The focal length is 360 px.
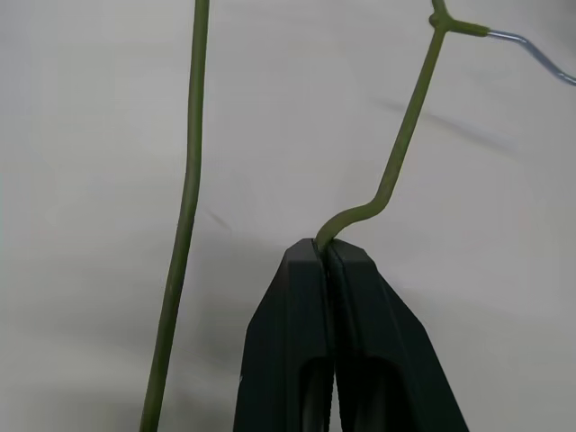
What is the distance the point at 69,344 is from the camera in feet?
0.347

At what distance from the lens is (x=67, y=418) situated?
10.0cm

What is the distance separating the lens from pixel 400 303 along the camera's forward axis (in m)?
0.069

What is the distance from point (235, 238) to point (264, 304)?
50mm

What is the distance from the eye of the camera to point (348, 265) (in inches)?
2.96

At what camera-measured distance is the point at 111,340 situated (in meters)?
0.105

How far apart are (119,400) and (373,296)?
0.267ft

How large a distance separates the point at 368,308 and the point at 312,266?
1.5 cm

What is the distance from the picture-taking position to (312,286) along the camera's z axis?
2.78 inches

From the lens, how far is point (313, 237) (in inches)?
5.40

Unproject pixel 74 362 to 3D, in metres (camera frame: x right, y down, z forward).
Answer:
(-0.062, 0.043, 0.104)

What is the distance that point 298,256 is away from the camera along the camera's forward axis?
0.266 ft

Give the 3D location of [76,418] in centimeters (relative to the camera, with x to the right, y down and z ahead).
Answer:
(-5.9, 5.8, 10.0)

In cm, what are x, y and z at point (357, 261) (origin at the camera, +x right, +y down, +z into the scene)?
(1.6, 1.0, 7.7)

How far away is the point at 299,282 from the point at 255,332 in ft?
0.043

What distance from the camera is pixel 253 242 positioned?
122mm
